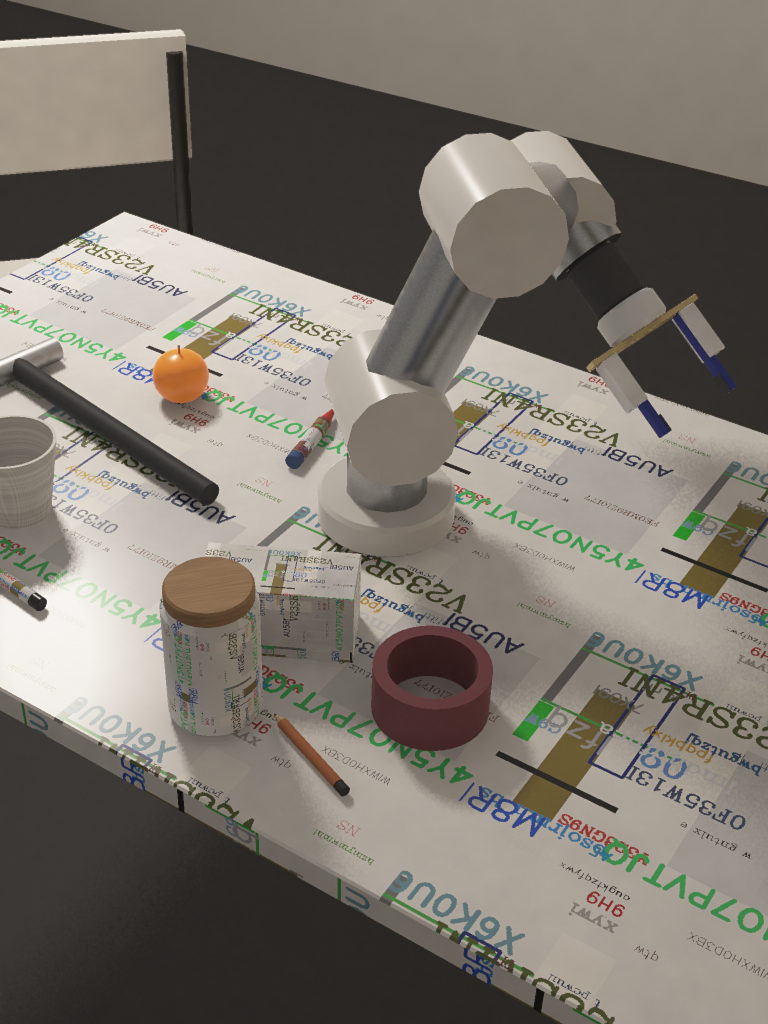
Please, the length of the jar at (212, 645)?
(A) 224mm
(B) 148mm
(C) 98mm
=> B
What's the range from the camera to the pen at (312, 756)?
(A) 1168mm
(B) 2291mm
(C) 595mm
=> A
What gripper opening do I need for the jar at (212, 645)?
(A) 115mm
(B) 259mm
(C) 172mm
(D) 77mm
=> D
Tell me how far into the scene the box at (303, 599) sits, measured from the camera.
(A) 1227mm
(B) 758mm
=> A
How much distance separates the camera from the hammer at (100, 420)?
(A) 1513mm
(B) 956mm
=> A
